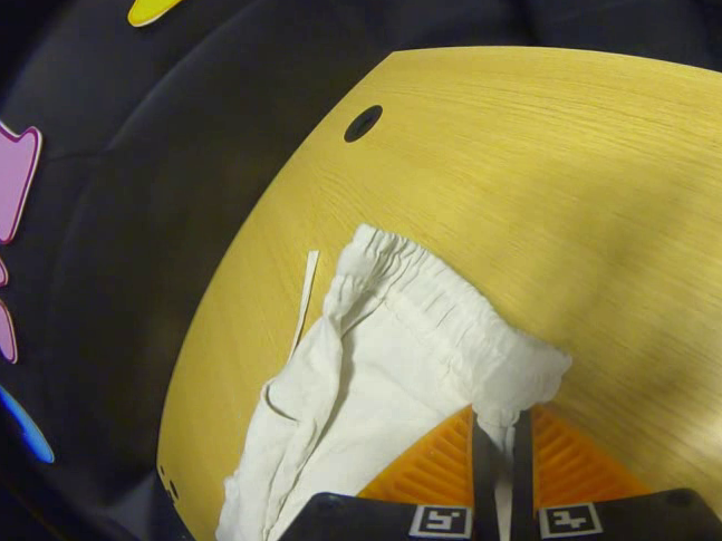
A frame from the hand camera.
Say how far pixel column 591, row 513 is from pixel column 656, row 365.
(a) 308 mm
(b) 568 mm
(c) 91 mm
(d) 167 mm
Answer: (c) 91 mm
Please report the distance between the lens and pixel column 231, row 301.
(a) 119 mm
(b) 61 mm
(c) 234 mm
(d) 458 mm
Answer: (d) 458 mm
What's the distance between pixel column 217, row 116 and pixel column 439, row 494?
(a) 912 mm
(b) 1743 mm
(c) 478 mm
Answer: (c) 478 mm
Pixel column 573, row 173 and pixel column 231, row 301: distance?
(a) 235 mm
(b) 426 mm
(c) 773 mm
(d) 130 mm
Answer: (b) 426 mm
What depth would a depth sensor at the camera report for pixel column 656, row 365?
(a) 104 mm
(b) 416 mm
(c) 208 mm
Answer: (a) 104 mm
